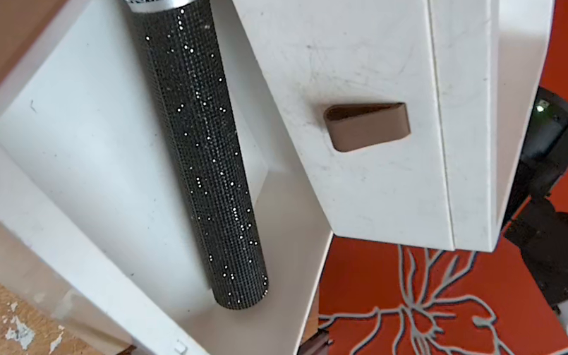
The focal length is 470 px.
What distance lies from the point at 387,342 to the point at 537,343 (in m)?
0.207

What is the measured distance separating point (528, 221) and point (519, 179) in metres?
0.035

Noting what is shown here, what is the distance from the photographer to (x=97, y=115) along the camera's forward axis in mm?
225

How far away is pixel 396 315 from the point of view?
807mm

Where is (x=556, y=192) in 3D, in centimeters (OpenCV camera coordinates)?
(36.9, 1.9, 71.8)

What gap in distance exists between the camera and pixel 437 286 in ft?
2.566

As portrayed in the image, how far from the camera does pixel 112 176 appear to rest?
0.785 ft

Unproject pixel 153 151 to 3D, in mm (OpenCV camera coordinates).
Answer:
(-76, -14, 264)

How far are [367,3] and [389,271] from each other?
2.205 feet

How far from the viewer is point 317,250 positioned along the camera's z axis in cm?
33.2

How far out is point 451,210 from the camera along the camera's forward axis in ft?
0.924

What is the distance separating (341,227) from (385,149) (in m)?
0.092

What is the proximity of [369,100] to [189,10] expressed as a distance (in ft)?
0.300

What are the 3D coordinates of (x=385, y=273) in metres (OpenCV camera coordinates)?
(0.159, 0.147, 0.814)

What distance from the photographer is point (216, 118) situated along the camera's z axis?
0.806 feet

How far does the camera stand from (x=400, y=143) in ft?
0.804

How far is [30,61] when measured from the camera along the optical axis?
4.61 inches
